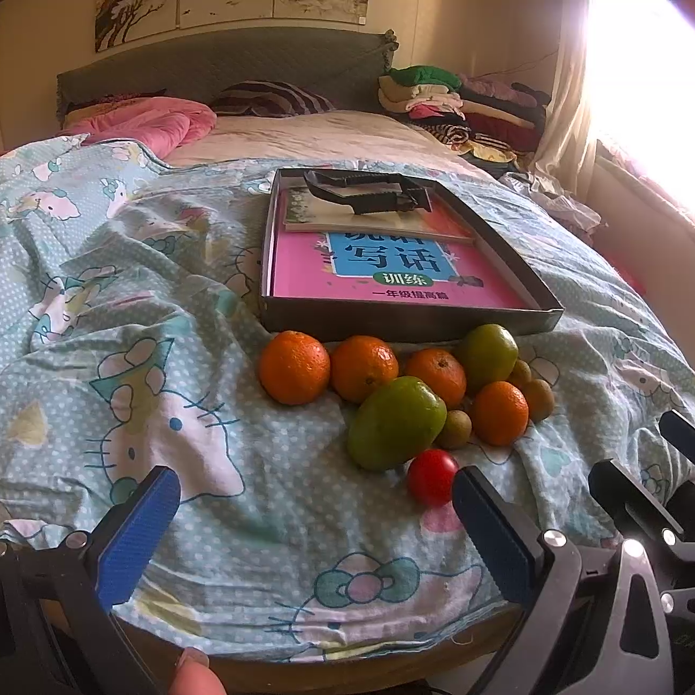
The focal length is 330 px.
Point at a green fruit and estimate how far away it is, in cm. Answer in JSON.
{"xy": [397, 423], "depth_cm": 15.0}
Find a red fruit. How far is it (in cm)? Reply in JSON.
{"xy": [433, 471], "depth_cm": 14.4}
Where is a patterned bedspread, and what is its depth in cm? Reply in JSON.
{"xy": [82, 339], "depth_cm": 17.7}
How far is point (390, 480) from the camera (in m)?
0.16
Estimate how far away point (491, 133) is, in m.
1.24
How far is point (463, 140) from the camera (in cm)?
122.8
